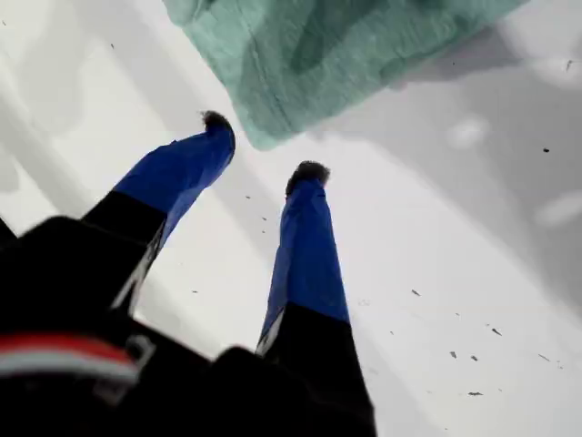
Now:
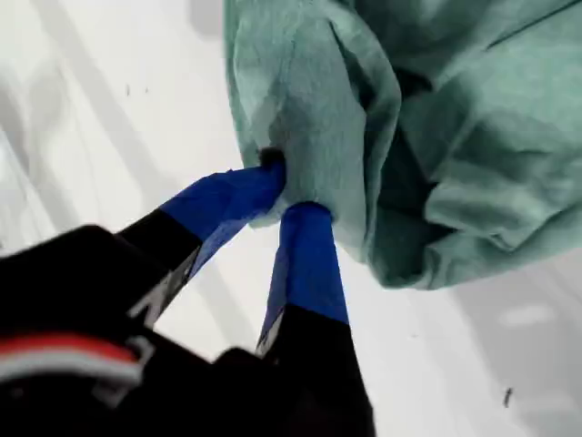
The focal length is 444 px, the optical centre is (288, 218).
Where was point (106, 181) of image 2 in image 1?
out of view
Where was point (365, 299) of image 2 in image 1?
[454, 106]
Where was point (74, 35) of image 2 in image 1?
out of view
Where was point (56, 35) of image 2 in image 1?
out of view
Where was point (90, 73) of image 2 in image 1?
out of view
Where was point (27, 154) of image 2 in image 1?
out of view
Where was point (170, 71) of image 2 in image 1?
out of view
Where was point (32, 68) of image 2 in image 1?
out of view
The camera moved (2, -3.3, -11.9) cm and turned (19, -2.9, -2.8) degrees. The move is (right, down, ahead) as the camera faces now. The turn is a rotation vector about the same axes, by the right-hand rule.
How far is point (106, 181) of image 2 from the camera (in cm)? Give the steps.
In image 1: out of view, so can't triangulate
Estimated depth: about 42.0 cm
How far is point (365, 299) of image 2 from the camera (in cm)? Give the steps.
In image 1: (454, 106)
Lens distortion: small
Without the rotation = (454, 106) rotated by (-19, 2.9, 2.8) degrees = (478, 264)
Parallax in x = 478 - 365 = 113 px
Pixels from centre = 478 - 288 = 190 px
Depth = (focal length * move right - pixels from centre * move ahead) / parallax = (444 * 2 - 190 * (-11.9)) / 113 = (888 - (-2261)) / 113 = 3149 / 113 = 27.9 cm
